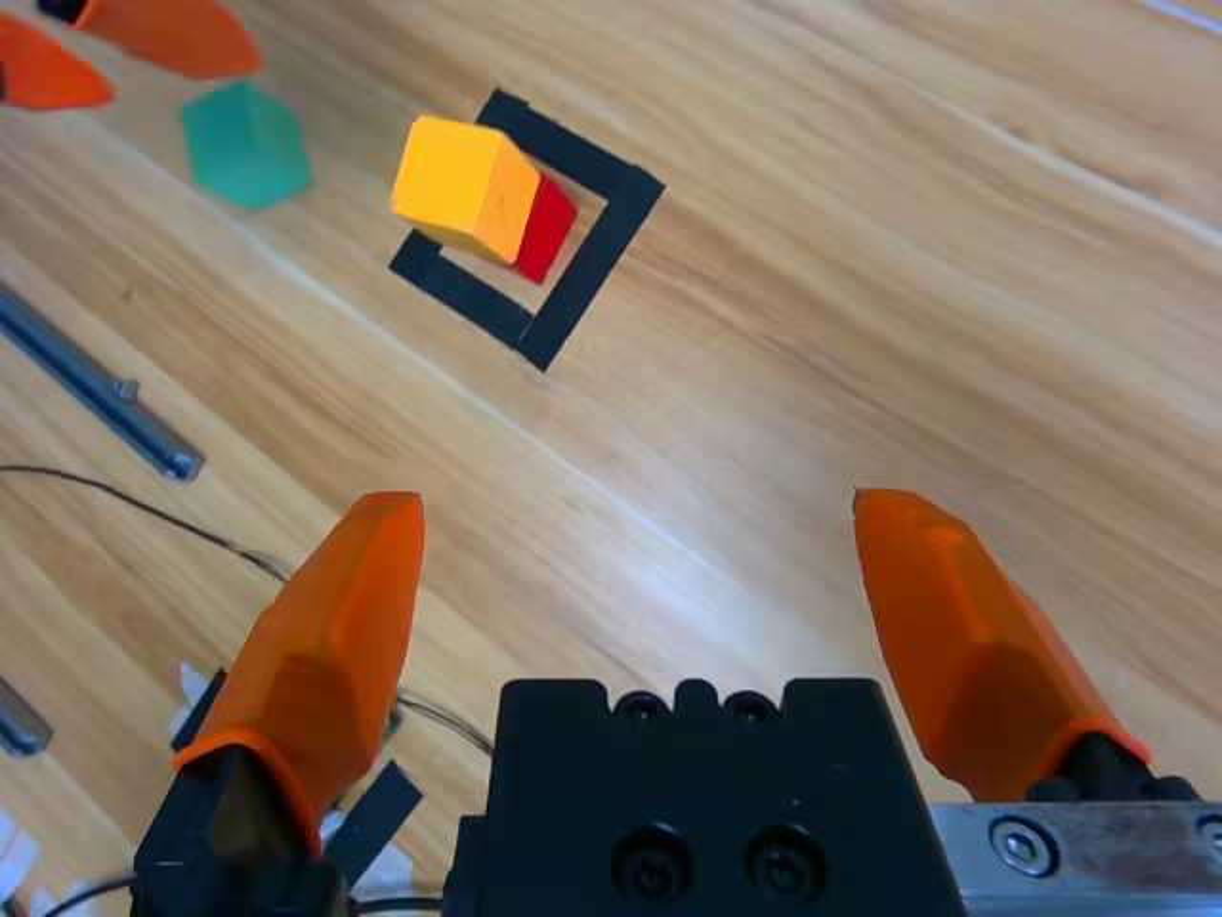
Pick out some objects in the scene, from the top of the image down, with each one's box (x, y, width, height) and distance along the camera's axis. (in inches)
- green cube: [181, 80, 130, 130], 13.9 in
- black tape square: [390, 90, 274, 281], 13.6 in
- yellow cube: [391, 117, 149, 147], 11.0 in
- red cube: [516, 174, 61, 111], 12.9 in
- black metal rail: [0, 283, 204, 198], 15.9 in
- black tape square: [172, 669, 55, 84], 15.8 in
- black tape square: [325, 762, 99, 126], 14.6 in

